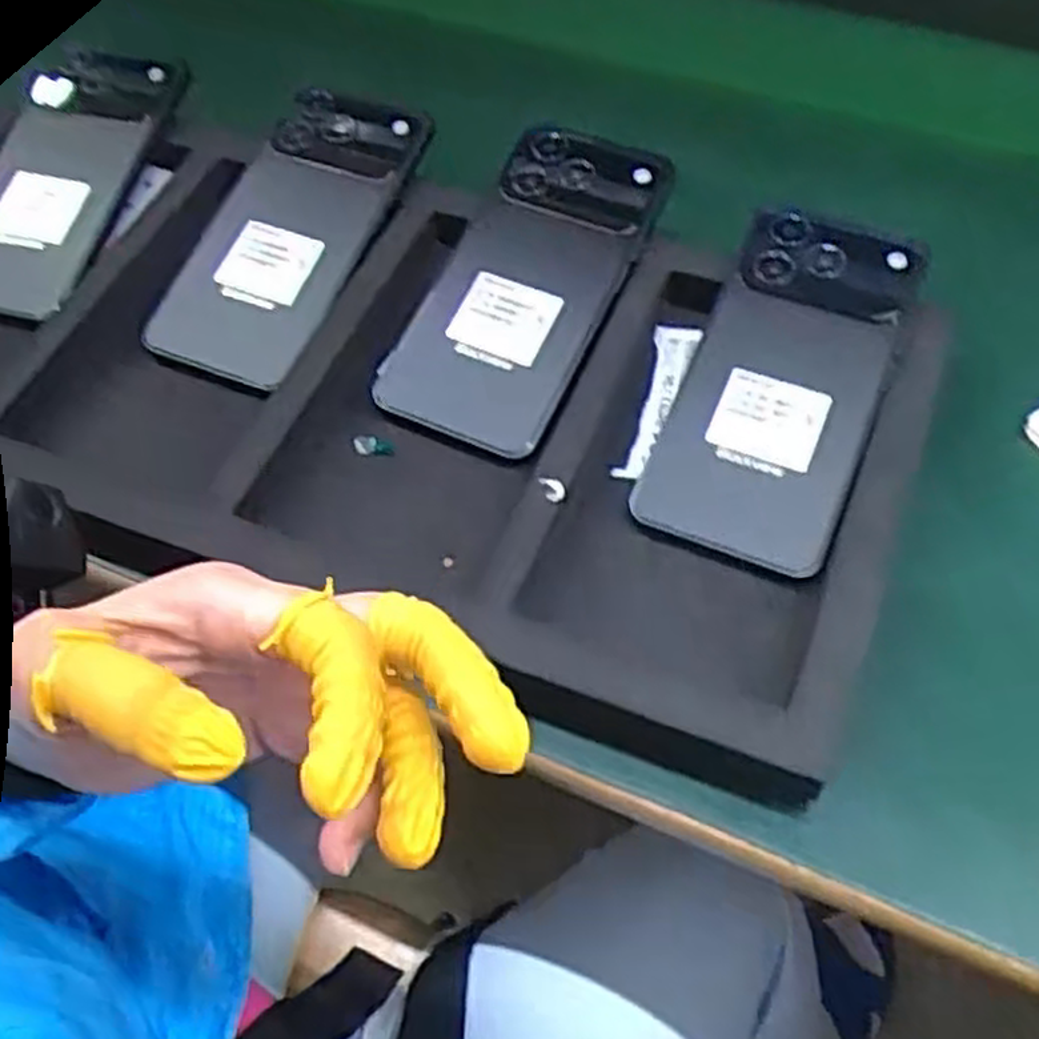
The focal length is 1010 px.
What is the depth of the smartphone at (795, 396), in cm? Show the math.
Edge pixels: (836, 223), (718, 553)
Real size parallel to the image plane ≈ 14.6 cm
Apparent size = √((836 - 718)² + (553 - 223)²) = 350 px
Depth = focal length × real size / apparent size = 1010 × 14.6 / 350 = 42.1 cm
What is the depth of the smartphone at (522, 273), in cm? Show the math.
Edge pixels: (600, 138), (444, 435)
Real size parallel to the image plane ≈ 15.2 cm
Apparent size = √((600 - 444)² + (435 - 138)²) = 335 px
Depth = focal length × real size / apparent size = 1010 × 15.2 / 335 = 45.8 cm
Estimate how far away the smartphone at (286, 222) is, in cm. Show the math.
Edge pixels: (375, 102), (204, 373)
Real size parallel to the image plane ≈ 15.2 cm
Apparent size = √((375 - 204)² + (373 - 102)²) = 320 px
Depth = focal length × real size / apparent size = 1010 × 15.2 / 320 = 48.0 cm
